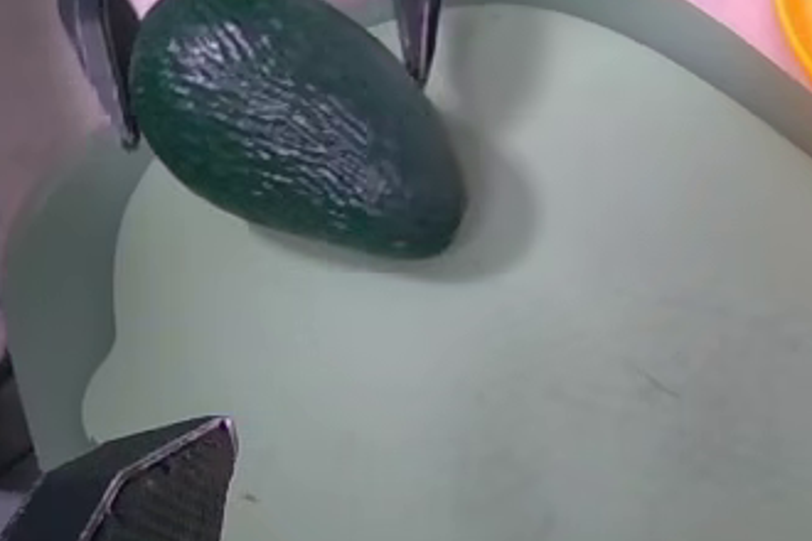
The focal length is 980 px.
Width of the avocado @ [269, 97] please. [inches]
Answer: 2.1 inches
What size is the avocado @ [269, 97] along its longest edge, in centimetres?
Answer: 8.3 centimetres
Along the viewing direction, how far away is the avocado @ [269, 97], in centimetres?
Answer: 21.5 centimetres
